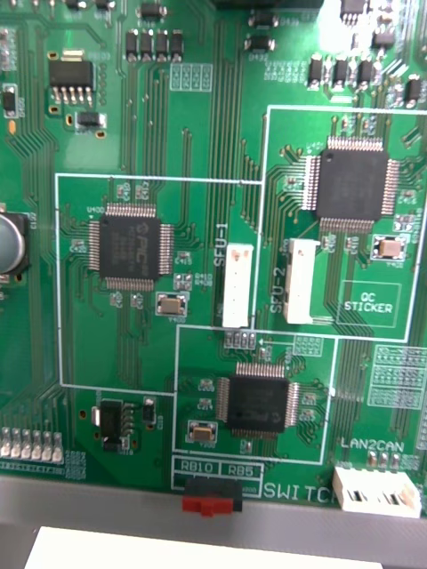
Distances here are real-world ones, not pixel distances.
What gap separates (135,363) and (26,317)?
0.81 inches

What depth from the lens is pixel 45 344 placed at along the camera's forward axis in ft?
0.200

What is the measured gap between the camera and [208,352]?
59mm

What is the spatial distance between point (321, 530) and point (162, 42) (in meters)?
0.087

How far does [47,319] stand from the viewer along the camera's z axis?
0.197 ft

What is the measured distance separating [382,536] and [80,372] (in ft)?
0.204

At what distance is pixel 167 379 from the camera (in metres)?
0.060

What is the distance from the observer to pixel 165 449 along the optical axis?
0.206 ft

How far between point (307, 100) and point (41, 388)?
2.56 inches

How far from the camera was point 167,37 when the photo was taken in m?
0.051

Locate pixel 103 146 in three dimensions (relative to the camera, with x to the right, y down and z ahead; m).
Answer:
(-0.016, -0.022, 0.054)

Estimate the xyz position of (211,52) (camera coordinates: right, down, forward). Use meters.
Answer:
(0.000, -0.034, 0.051)

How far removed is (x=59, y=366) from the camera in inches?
2.42

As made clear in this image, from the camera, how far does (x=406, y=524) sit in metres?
0.062

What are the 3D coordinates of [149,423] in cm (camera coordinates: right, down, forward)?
(-1.1, 2.5, 6.2)

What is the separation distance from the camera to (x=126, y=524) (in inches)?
2.62
